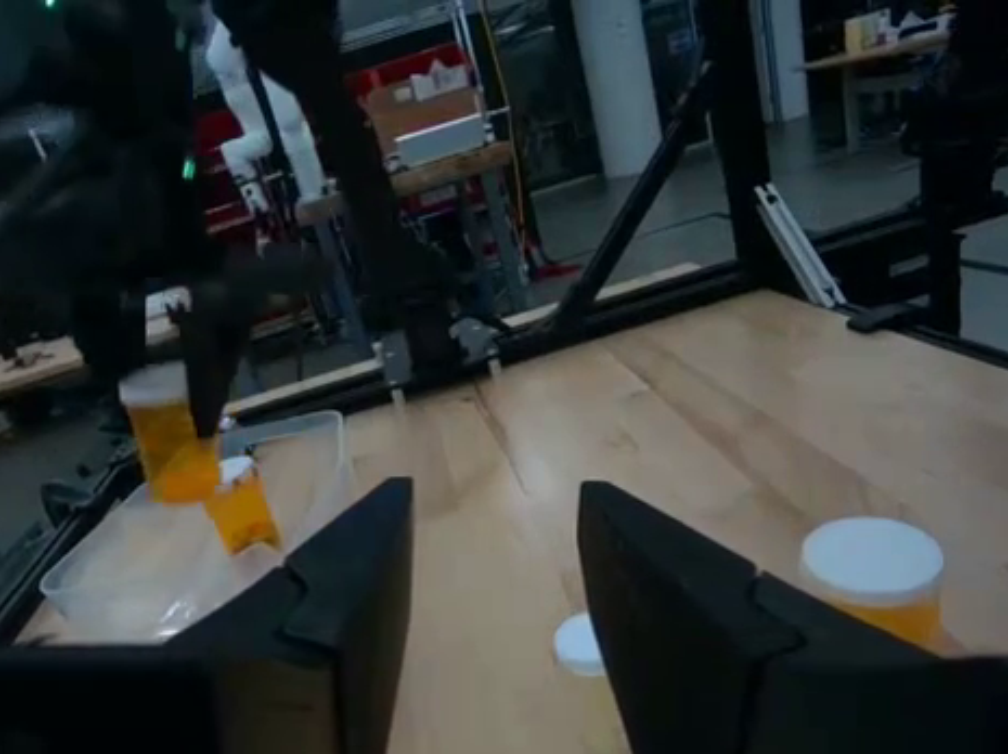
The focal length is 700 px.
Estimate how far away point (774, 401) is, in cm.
53.2
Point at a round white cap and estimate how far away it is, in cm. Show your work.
Location: (152, 386)
Edges: (121, 390), (185, 381)
Span in pixels = √((185 − 121)² + (390 − 381)²) = 65 px
Actual span ≈ 3.4 cm
Distance = focal length × actual span / span in pixels = 700 × 3.4 / 65 = 36.6 cm
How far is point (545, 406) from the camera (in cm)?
64.7
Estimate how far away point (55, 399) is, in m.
4.338
